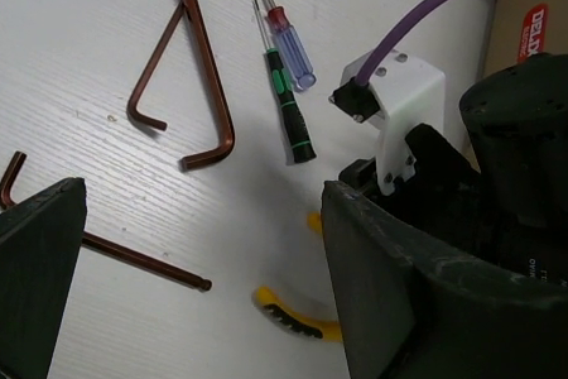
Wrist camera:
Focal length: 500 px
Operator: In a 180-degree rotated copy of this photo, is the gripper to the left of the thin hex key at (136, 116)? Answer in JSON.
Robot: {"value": "yes"}
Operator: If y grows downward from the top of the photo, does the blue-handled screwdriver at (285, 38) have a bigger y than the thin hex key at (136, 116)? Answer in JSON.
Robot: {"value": "no"}
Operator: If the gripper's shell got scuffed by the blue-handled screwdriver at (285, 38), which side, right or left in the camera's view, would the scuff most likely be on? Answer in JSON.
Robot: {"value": "right"}
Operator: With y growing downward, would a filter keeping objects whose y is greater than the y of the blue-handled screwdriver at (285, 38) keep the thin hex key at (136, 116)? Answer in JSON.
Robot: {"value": "yes"}
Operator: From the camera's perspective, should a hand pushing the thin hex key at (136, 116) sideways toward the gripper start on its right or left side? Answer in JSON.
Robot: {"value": "left"}
